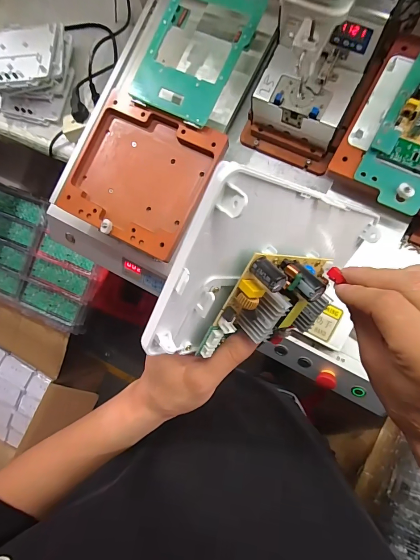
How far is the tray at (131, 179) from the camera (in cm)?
48.8
